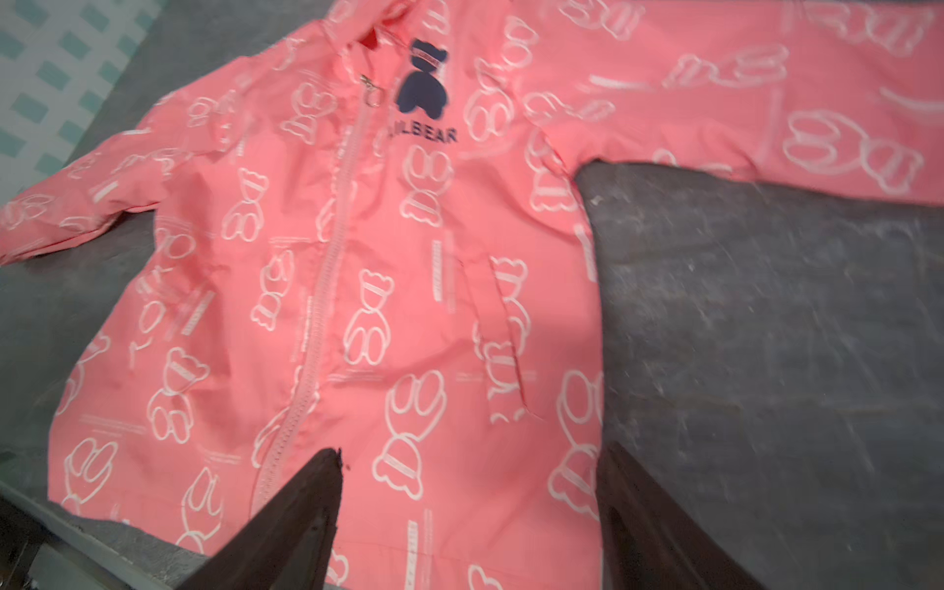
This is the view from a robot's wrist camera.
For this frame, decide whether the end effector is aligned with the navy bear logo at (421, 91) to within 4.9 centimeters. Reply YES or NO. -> NO
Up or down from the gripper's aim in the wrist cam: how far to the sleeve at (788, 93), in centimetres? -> Target offset 9.9 centimeters up.
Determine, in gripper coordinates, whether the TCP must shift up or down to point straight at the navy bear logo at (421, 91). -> Go up.
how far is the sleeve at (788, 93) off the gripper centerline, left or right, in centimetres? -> Close to 22.0 centimeters right.
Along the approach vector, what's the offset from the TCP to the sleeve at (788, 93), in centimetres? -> 19.8 centimeters forward.
